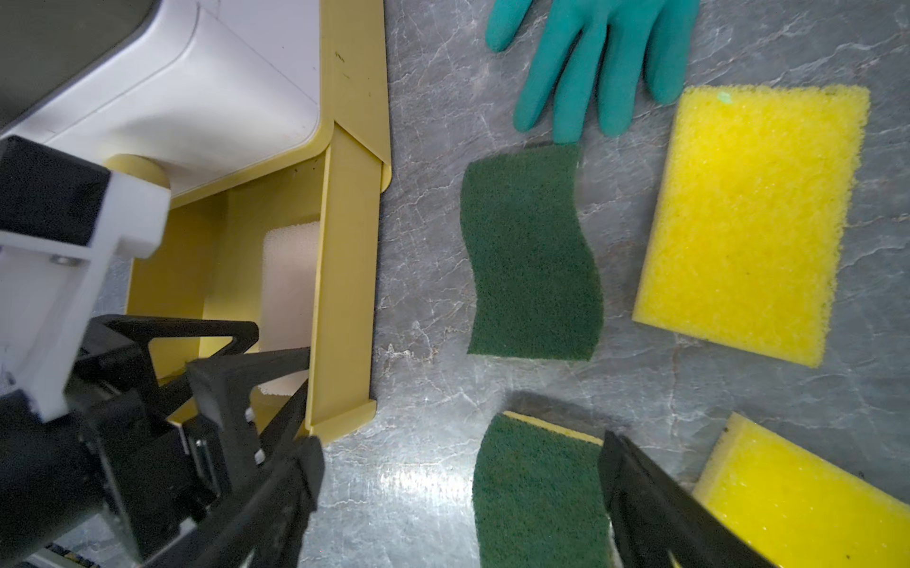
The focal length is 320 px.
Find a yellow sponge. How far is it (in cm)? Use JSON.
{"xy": [763, 160], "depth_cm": 14.7}
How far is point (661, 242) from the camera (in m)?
0.16
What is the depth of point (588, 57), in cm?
18.0
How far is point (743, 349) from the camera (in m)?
0.14
